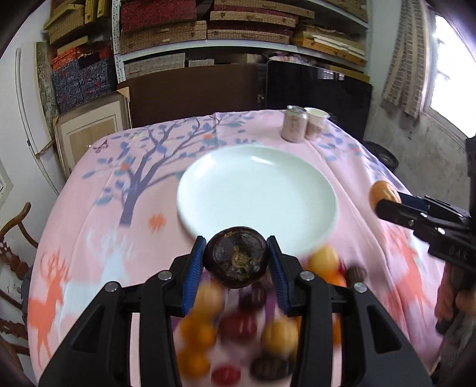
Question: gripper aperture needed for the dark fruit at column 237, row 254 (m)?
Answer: About 0.037 metres

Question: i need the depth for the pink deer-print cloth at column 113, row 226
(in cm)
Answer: About 25.8 centimetres

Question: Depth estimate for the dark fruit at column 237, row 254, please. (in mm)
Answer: About 101 millimetres

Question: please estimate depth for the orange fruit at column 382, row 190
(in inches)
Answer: About 5.2 inches

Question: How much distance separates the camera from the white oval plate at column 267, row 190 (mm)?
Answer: About 321 millimetres

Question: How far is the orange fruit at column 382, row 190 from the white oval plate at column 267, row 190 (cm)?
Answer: About 20.7 centimetres

